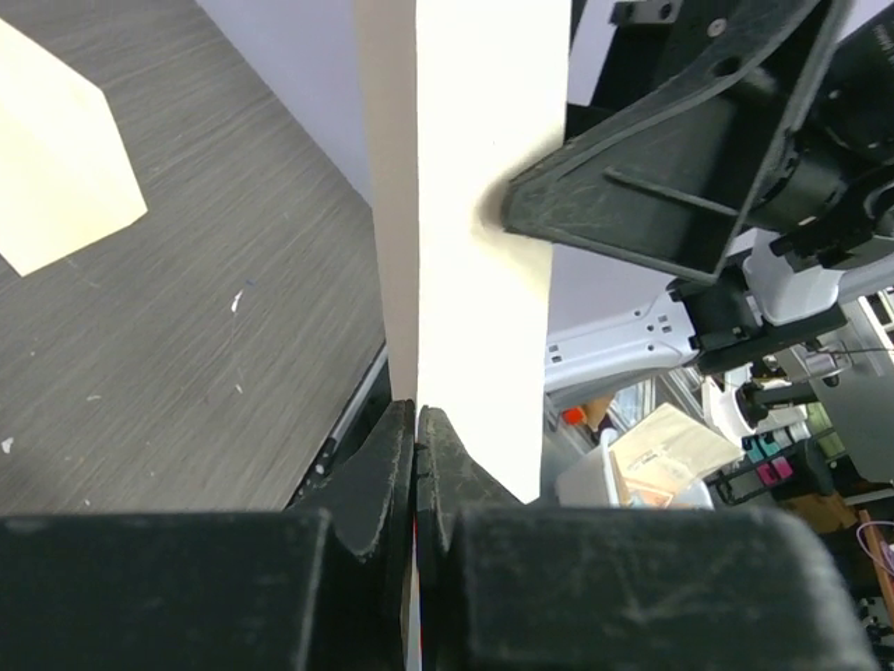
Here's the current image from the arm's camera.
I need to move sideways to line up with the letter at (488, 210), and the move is 2 cm to the right.
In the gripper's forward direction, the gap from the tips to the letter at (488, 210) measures 6 cm.
